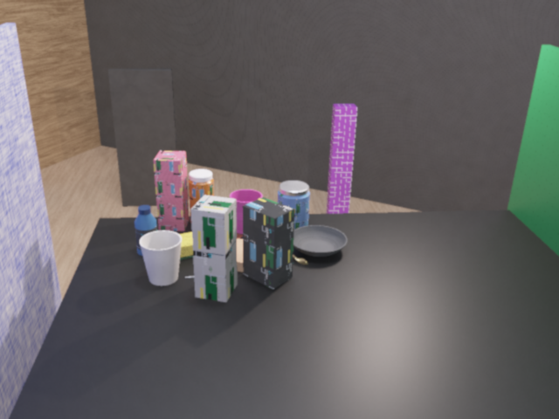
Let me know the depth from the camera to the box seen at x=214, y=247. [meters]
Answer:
1.16
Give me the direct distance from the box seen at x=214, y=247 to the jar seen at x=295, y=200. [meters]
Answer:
0.38
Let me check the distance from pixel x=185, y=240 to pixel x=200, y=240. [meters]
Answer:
0.23
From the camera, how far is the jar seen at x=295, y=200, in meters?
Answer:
1.48
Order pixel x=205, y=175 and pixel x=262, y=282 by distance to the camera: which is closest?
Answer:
pixel x=262, y=282
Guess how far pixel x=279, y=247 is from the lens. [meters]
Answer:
1.23
